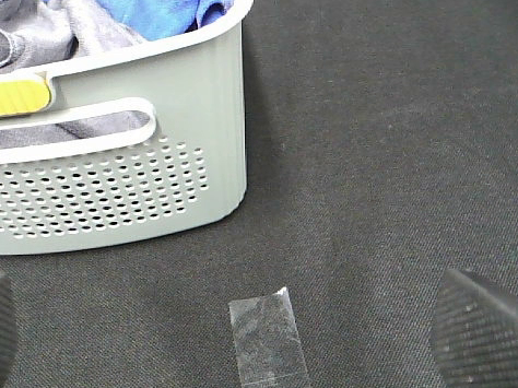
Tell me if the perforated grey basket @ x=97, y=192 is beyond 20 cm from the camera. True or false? true
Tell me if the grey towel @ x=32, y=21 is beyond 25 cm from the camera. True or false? true
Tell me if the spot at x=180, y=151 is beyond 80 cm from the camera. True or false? false
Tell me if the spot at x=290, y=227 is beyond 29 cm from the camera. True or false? true
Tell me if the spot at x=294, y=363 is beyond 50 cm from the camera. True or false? false
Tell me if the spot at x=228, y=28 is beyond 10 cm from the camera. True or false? true
